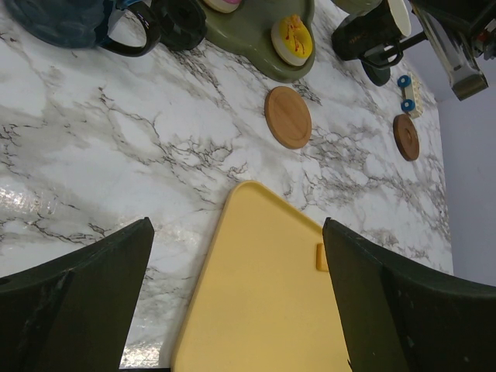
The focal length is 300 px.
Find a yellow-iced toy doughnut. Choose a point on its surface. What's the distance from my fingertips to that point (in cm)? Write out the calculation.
Where the fingertips would meet: at (237, 228), depth ~ 14.9 cm
Yellow-iced toy doughnut: at (291, 38), depth ~ 40.9 cm
Forward = object depth - fingertip depth = 40.9 - 14.9 = 26.0 cm
Right of the fingertips ~ 6.3 cm
Down from the fingertips ~ -22.4 cm
Straight-line distance = sqrt(forward**2 + right**2 + down**2) = sqrt(26.0**2 + 6.3**2 + (-22.4)**2) = 34.9 cm
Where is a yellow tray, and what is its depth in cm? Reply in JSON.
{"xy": [262, 314], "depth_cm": 33.5}
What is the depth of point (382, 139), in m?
0.620
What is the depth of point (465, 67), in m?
0.311
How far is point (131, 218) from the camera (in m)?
0.264
